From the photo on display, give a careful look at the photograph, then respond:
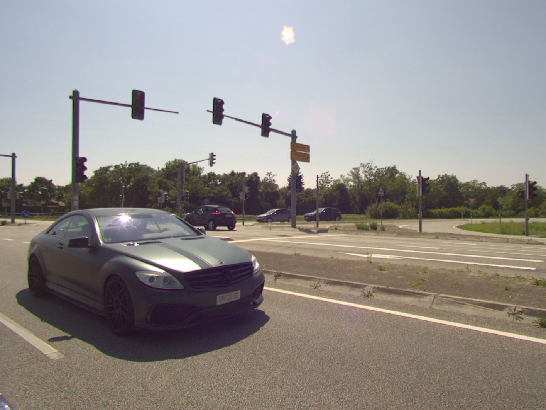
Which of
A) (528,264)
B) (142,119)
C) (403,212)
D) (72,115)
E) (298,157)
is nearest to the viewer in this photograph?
(528,264)

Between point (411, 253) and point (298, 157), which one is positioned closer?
point (411, 253)

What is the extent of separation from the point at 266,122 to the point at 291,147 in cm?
291

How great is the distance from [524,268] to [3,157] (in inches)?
1608

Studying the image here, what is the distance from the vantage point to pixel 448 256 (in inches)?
385

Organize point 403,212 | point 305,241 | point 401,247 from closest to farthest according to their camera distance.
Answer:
point 401,247, point 305,241, point 403,212

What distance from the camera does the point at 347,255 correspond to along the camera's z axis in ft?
33.9

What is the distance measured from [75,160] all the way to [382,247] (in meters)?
13.4

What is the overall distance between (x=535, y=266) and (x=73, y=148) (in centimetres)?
1758

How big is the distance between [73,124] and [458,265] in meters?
16.5

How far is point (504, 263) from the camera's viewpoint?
28.2ft

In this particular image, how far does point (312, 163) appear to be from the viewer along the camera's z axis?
84.9ft

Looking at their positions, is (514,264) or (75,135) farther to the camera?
(75,135)

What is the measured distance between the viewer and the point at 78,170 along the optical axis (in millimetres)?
17164

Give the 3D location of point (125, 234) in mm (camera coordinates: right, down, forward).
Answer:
(-2370, 466, 6353)

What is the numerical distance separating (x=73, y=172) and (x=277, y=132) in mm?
12079

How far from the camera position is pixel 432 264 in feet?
28.0

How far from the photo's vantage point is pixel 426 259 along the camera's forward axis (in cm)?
932

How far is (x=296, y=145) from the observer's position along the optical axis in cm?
2585

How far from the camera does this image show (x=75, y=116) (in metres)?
17.4

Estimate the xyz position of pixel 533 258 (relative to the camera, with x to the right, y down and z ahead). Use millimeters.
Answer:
(6354, 1272, 9102)

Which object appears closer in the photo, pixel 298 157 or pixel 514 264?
pixel 514 264

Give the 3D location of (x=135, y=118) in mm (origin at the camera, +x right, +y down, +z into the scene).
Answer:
(-6736, -4112, 19188)
